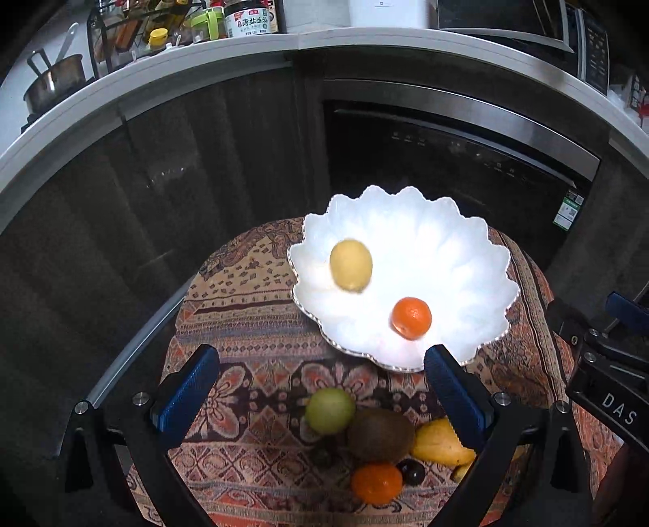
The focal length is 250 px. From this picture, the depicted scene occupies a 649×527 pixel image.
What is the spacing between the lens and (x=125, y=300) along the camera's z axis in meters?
0.319

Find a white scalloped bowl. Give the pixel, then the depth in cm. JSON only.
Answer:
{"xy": [454, 251], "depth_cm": 32.4}

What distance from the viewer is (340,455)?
197 millimetres

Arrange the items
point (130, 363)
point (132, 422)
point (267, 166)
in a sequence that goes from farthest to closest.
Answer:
point (267, 166)
point (130, 363)
point (132, 422)

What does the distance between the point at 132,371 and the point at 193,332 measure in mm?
229

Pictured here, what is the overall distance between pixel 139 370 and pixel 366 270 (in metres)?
0.463

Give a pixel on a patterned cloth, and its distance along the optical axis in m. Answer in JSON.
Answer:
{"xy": [252, 307], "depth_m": 0.321}

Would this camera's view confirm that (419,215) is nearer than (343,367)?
No

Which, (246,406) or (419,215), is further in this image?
(419,215)

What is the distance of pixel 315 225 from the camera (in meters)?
0.327

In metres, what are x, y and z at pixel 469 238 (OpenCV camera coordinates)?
(0.214, -0.053, 0.311)

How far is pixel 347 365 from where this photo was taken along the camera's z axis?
26.3 centimetres

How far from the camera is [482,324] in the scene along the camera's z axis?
0.242 meters

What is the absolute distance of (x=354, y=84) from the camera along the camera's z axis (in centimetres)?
38.8

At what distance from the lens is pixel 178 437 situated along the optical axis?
0.061 metres

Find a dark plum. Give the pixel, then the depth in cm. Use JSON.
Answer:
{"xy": [412, 472], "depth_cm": 16.3}

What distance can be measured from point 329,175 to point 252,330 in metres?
0.466

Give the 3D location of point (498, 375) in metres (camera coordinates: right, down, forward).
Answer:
(0.211, 0.120, 0.225)

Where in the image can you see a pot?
(53, 82)

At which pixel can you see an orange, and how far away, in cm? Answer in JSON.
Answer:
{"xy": [411, 318], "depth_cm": 25.1}

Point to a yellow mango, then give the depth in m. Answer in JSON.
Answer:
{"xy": [439, 444], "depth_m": 0.171}

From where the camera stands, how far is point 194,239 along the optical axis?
0.407m

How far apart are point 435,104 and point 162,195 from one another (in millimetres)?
490
